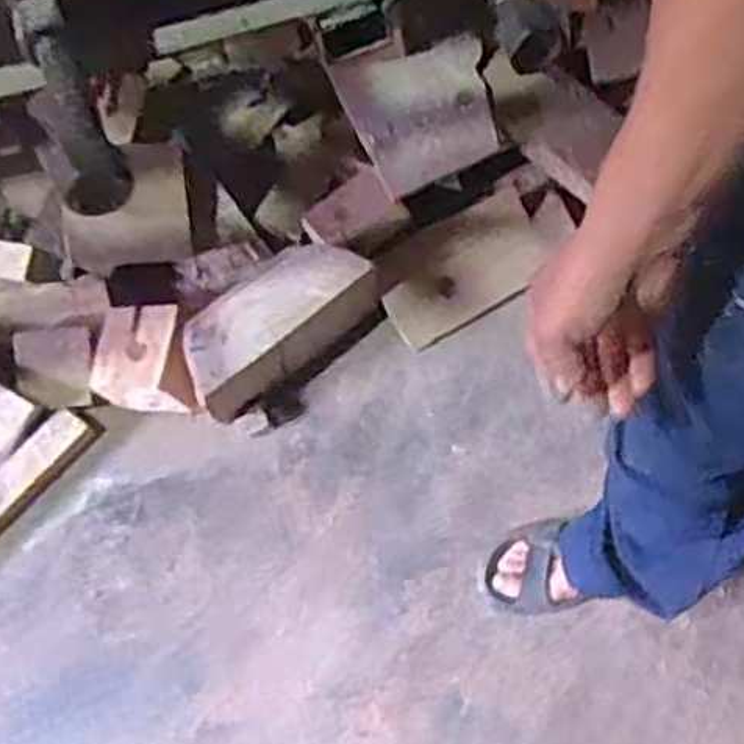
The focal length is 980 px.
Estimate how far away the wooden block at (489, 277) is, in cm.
141.5
